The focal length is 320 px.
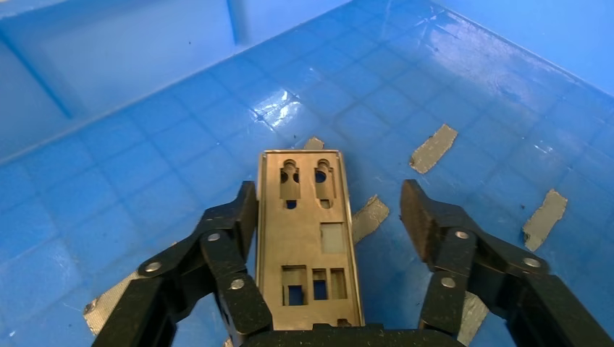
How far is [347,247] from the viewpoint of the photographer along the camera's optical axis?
0.509 ft

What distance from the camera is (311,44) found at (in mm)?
262

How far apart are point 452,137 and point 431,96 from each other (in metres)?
0.039

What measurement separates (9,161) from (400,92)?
0.856 feet

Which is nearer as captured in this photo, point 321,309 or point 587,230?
point 321,309

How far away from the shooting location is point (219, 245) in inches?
4.30

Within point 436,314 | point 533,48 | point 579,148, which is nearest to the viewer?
point 436,314

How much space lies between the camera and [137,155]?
0.197 meters

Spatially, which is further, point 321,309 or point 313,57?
point 313,57

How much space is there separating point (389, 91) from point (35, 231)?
0.776 ft

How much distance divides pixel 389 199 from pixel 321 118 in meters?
0.074

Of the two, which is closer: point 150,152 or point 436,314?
point 436,314

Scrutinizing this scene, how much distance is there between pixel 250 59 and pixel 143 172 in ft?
0.395

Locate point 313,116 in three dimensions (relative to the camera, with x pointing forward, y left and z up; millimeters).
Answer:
(218, -4, 42)

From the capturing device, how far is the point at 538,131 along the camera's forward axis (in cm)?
21.7

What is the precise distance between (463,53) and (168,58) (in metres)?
0.230

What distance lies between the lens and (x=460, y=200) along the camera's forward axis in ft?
0.608

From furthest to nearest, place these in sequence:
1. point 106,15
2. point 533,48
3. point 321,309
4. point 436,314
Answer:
point 533,48 → point 106,15 → point 321,309 → point 436,314

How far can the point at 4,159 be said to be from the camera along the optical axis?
0.626ft

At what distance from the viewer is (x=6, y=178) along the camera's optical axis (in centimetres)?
18.6

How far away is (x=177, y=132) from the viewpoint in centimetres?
20.7

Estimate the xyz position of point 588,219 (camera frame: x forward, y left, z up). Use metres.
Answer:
(0.181, -0.163, -0.024)

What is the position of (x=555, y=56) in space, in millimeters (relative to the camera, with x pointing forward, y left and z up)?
(245, -195, 96)
